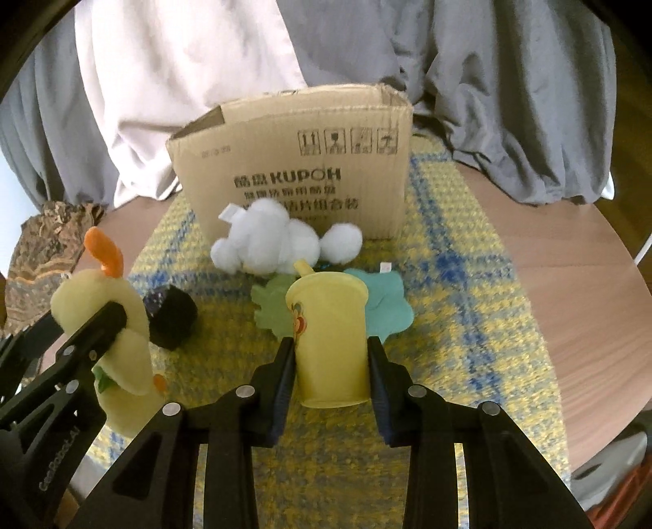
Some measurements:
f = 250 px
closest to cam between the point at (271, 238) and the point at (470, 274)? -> The point at (271, 238) is closer.
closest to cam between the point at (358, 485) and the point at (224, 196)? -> The point at (358, 485) is closer.
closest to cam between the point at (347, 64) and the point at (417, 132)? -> The point at (347, 64) is closer.
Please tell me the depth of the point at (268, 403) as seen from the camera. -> About 7.1 cm from the camera.
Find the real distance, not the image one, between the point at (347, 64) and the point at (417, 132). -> It's about 22.7 cm.
